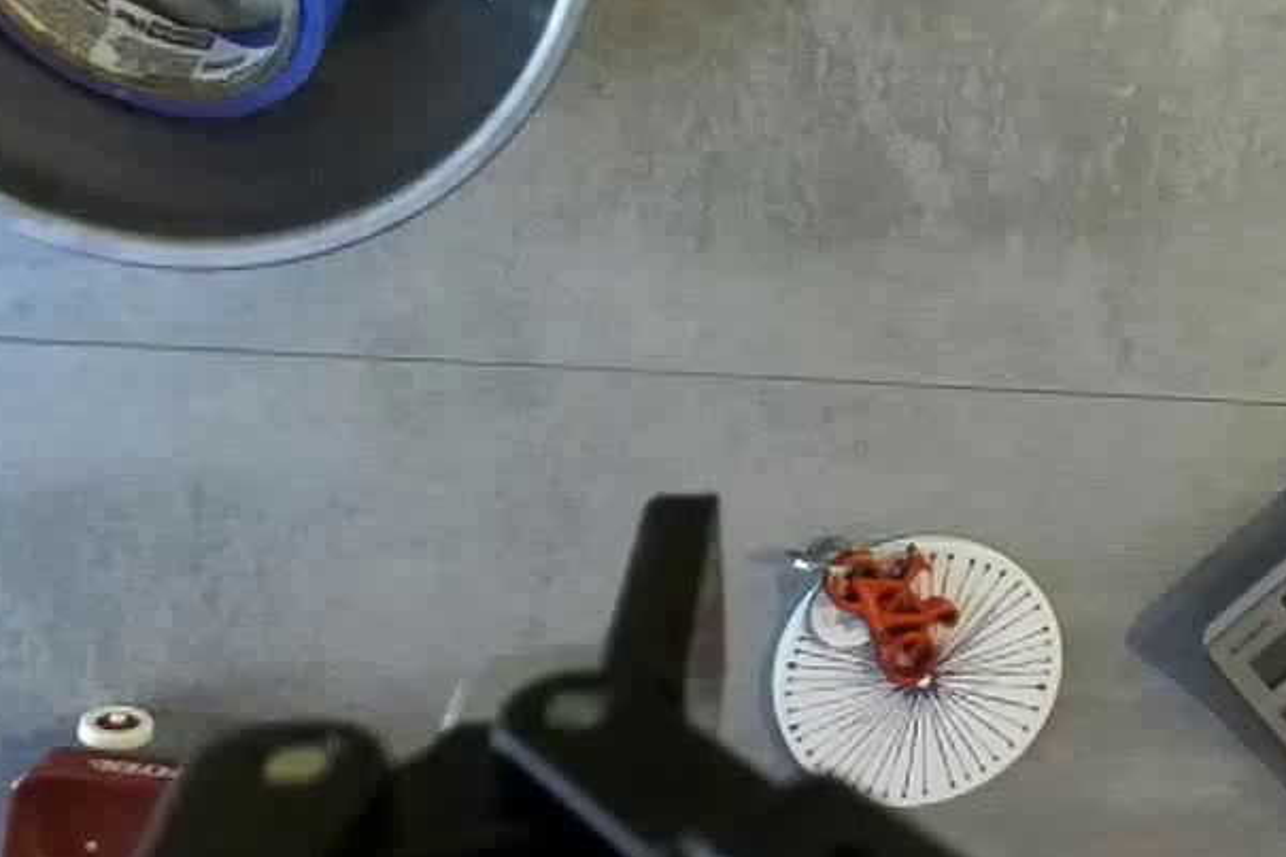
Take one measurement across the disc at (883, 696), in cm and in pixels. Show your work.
Physical size ~ 10.3 cm
Opposite edges: (795, 754), (1042, 592)
Size in pixels = sqrt((1042 - 795)**2 + (754 - 592)**2) = 295 px
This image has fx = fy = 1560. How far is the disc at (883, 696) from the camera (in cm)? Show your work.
Depth = focal length * physical size / size in pixels = 1560 * 10.3 / 295 = 54.5 cm
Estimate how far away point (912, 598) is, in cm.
52.5
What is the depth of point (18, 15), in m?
0.392
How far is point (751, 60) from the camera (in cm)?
47.5
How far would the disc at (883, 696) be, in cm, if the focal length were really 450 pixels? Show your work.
Depth = focal length * physical size / size in pixels = 450 * 10.3 / 295 = 15.7 cm
